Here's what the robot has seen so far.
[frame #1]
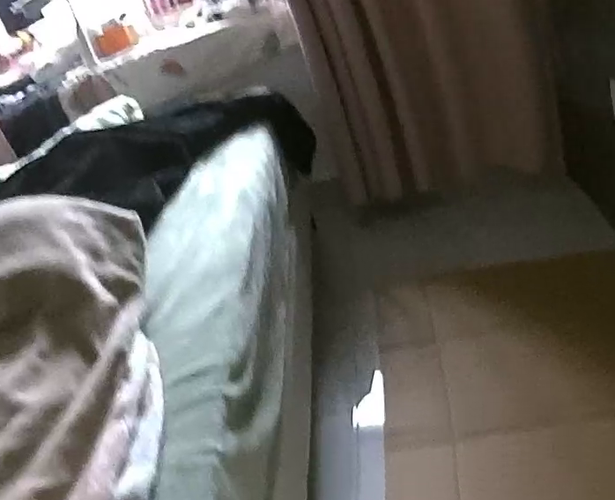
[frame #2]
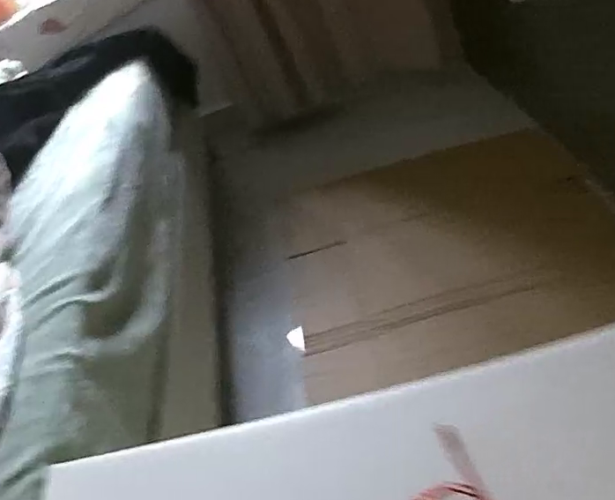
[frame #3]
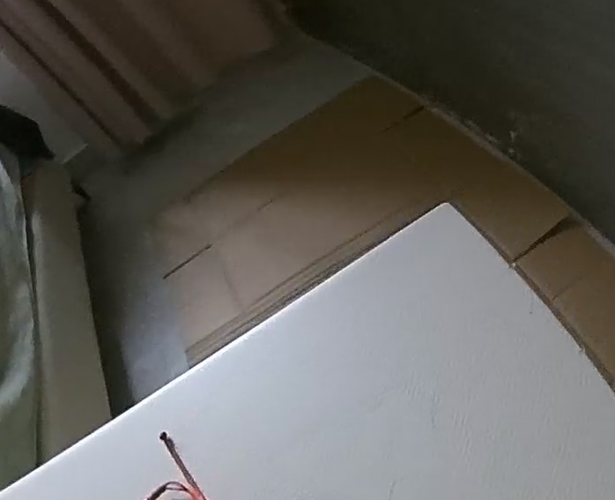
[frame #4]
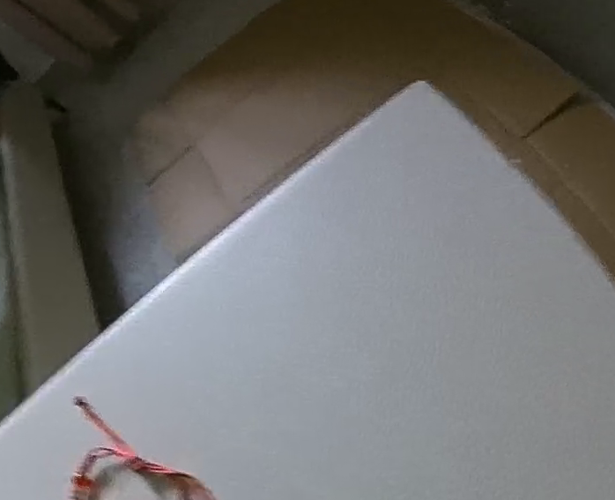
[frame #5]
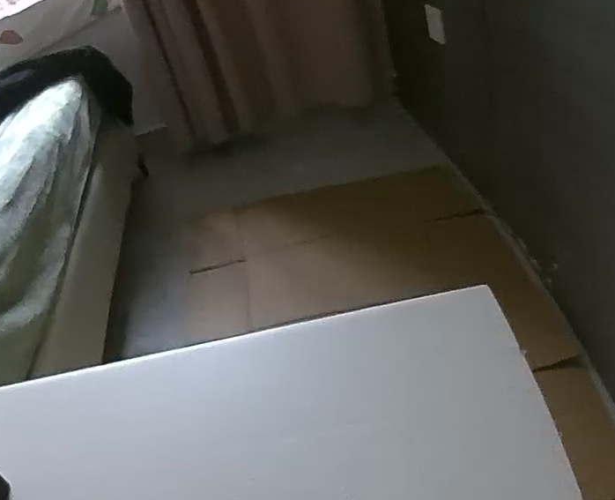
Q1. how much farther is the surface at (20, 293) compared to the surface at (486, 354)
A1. about 34.5 centimetres

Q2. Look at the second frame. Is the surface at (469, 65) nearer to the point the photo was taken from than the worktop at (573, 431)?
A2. no

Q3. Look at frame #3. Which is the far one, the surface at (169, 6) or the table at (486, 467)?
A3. the surface at (169, 6)

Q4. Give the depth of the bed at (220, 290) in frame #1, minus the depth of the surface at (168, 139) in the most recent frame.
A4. -103.5 centimetres

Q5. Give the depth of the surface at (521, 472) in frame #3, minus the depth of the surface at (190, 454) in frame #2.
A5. -9.4 centimetres

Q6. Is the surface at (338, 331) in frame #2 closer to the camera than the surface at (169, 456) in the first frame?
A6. no

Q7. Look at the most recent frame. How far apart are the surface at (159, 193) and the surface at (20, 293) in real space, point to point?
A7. about 89.0 centimetres

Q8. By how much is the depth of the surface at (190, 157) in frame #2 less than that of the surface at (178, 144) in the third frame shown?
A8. 32.3 centimetres

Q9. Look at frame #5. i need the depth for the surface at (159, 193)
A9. about 149.1 centimetres

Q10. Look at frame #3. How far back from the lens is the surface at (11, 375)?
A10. about 59.0 centimetres

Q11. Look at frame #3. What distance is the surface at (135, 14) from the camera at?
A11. about 131.5 centimetres

